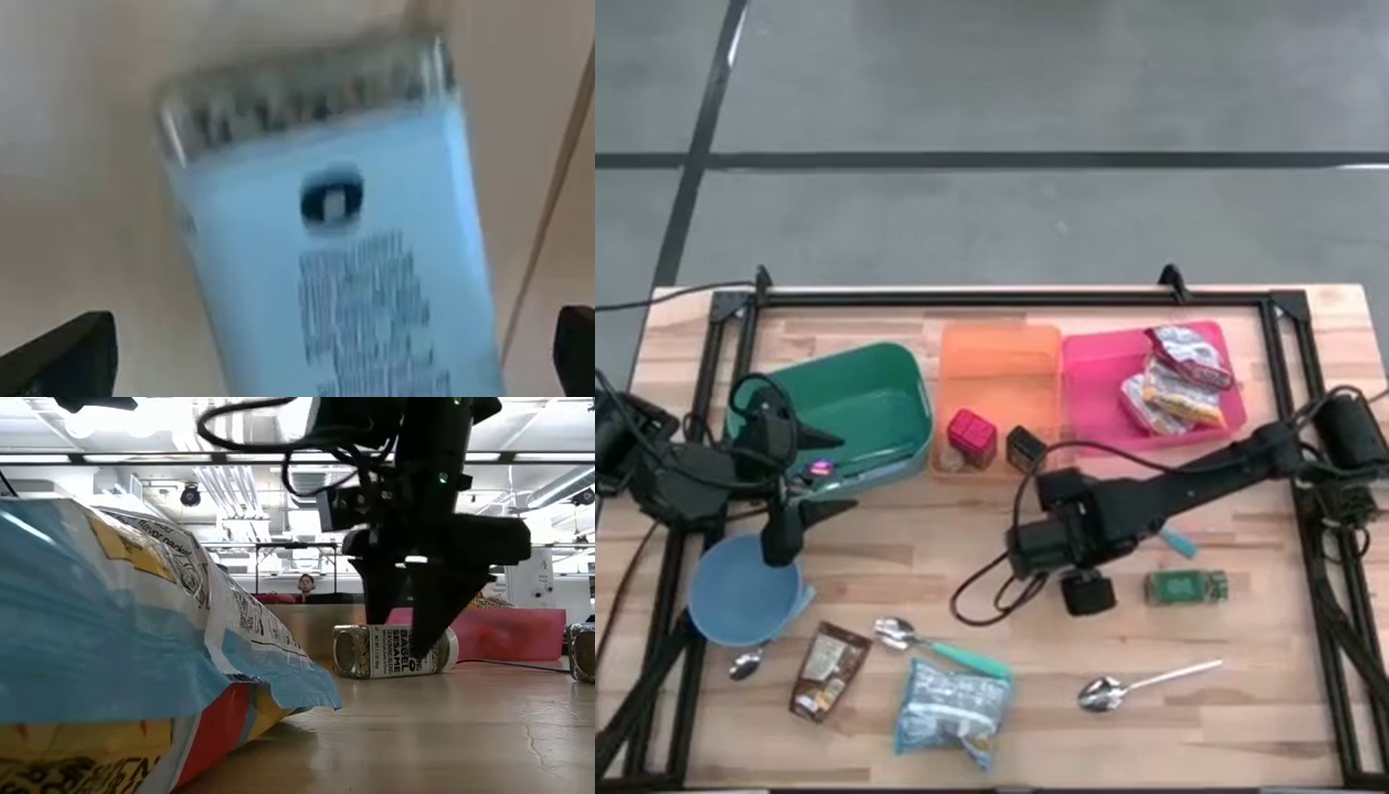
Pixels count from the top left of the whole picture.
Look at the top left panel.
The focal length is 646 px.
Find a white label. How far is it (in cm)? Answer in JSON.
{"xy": [344, 311], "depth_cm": 9.2}
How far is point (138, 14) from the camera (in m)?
0.117
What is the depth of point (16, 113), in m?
0.116
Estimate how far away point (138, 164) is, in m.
0.123
